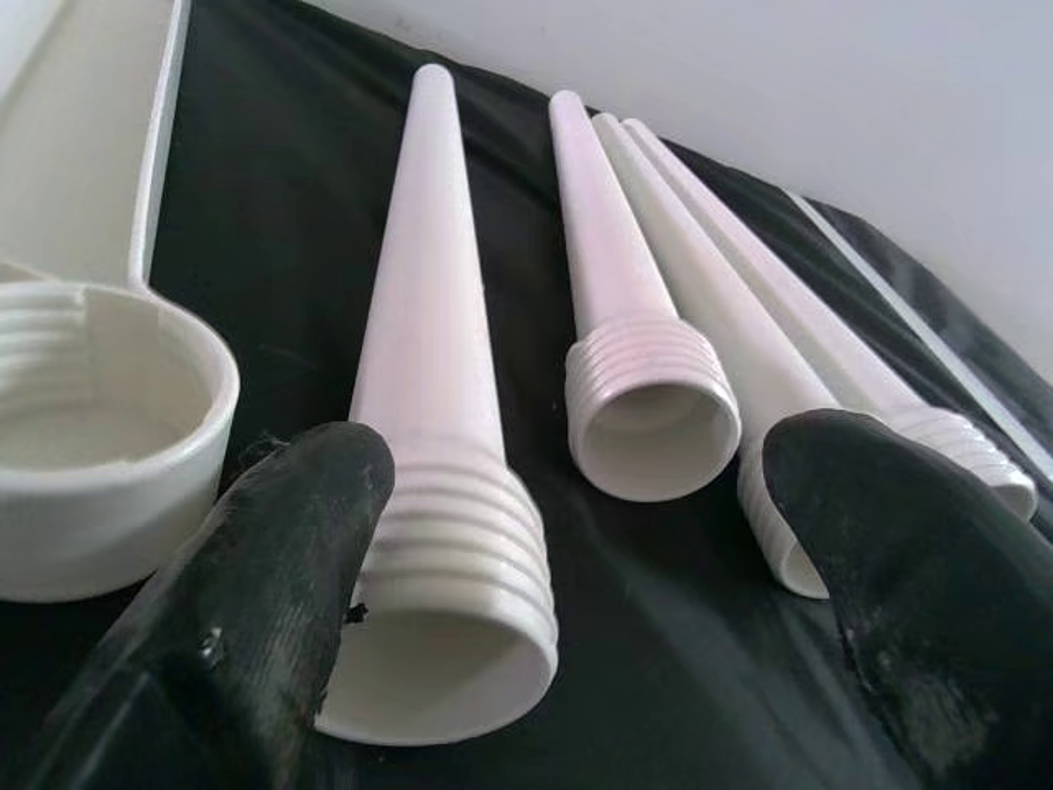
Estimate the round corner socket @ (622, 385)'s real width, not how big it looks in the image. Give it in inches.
2.0in
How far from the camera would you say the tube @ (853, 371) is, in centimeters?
23.5cm
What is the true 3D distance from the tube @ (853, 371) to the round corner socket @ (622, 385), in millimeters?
94mm
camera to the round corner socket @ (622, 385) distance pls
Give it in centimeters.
20.0cm
